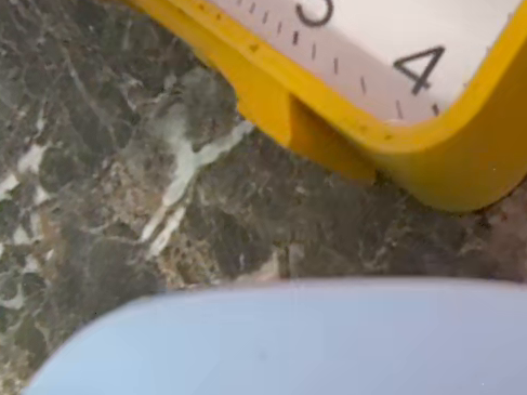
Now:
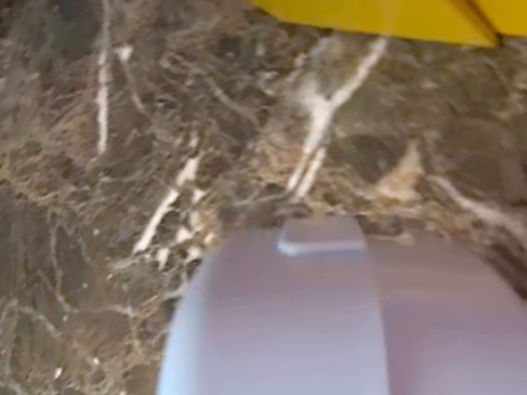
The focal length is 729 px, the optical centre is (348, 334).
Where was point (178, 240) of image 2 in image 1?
[14, 240]
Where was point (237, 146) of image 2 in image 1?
[89, 156]
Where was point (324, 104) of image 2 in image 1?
[190, 154]
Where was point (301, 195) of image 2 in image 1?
[154, 253]
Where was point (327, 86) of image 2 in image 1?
[196, 132]
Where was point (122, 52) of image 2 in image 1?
out of view
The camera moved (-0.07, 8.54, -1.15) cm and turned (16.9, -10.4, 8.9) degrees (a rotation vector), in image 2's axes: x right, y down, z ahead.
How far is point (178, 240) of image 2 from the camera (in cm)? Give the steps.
In image 1: (14, 240)
Lens distortion: small, but non-square pixels can throw off triangulation
Depth ~ 25.1 cm
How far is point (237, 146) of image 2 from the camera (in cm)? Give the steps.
In image 1: (89, 156)
Lens distortion: small, but non-square pixels can throw off triangulation
Depth ~ 24.3 cm
